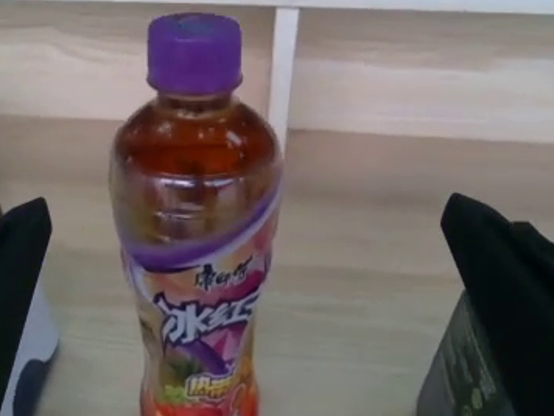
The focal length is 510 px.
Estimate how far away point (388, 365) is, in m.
0.322
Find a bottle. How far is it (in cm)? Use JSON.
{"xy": [195, 150], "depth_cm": 14.7}
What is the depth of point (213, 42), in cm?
12.6
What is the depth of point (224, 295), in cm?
18.5
